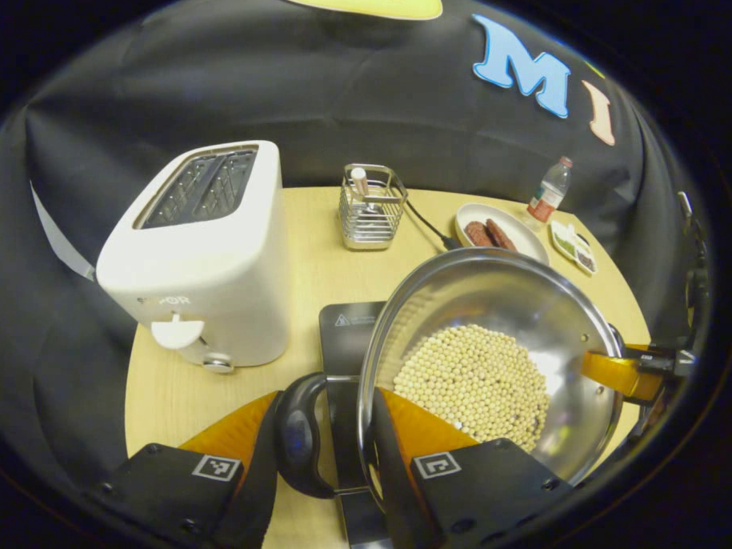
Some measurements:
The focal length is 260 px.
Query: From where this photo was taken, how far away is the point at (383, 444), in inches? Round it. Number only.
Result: 3
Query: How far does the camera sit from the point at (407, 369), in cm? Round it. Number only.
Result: 18
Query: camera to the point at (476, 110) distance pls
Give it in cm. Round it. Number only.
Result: 36
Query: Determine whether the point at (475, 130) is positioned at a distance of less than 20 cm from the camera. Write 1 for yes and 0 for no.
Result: 0
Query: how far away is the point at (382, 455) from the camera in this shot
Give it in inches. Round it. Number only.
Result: 3
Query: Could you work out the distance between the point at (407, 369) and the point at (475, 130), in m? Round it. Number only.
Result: 0.49
